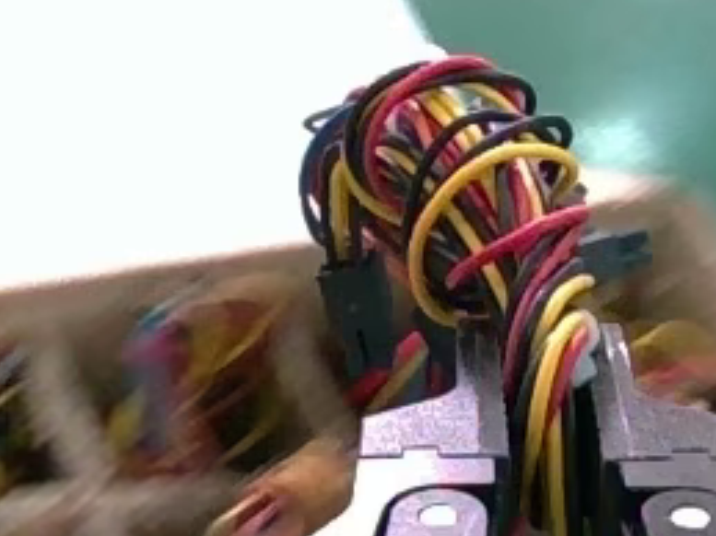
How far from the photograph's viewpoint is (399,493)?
118 mm

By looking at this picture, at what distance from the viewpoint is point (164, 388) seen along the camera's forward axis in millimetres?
454

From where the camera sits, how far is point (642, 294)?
0.560m

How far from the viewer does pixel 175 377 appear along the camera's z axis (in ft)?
1.500

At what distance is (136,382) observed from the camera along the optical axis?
0.457 meters

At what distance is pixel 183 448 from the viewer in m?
0.450

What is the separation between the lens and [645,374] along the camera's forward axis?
1.592 ft
